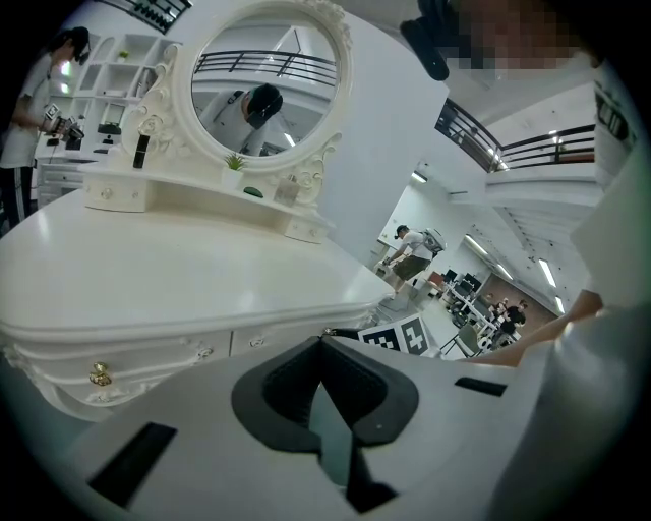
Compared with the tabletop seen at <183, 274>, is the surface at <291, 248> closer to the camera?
no
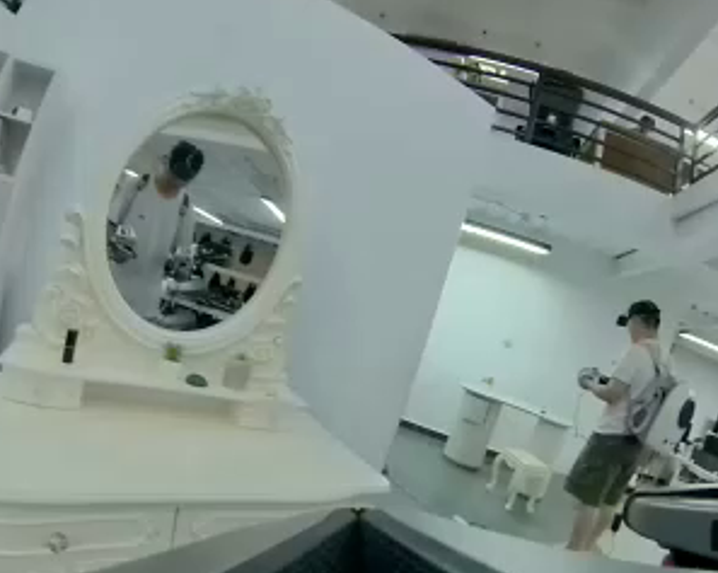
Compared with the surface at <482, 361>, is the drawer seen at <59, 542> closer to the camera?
yes
